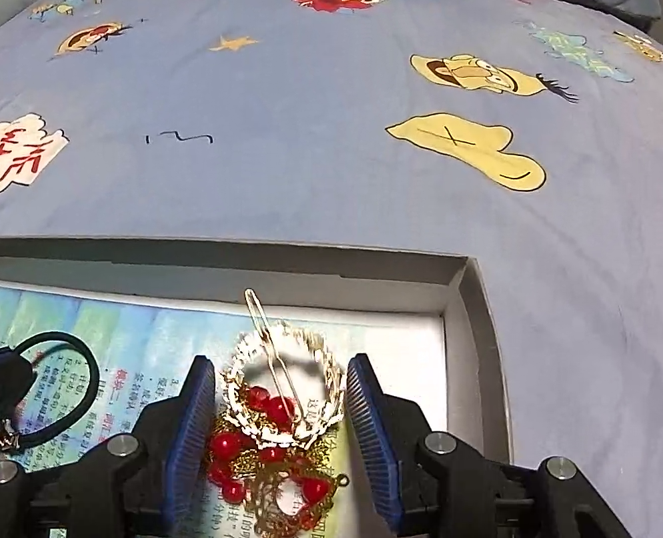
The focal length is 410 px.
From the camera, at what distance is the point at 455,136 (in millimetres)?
247

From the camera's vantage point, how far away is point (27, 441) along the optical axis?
0.384ft

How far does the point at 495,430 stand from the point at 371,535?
0.049m

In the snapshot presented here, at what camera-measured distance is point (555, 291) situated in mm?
167

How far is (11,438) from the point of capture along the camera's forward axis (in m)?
0.116

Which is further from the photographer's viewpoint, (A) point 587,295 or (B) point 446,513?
(A) point 587,295

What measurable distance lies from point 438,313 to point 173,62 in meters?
0.346

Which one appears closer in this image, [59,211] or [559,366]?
[559,366]

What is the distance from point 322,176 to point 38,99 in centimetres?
32.0

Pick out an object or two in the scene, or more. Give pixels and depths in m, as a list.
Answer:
- blue cartoon-print bedspread (316,131): 0.247 m
- grey tray (473,345): 0.124 m
- gold wreath hair clip (283,385): 0.130 m

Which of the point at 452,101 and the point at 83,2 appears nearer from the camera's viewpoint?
the point at 452,101

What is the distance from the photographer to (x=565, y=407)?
0.132 m

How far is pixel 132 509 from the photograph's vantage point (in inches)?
2.31

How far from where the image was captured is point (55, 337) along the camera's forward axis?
14.8 centimetres

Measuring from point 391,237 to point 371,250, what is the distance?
5.5cm

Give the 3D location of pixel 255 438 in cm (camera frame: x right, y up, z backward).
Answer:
(-2.3, -5.4, -12.2)

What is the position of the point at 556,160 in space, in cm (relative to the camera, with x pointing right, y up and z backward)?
(15.2, 7.1, -23.7)

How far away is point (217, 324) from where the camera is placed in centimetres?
15.3
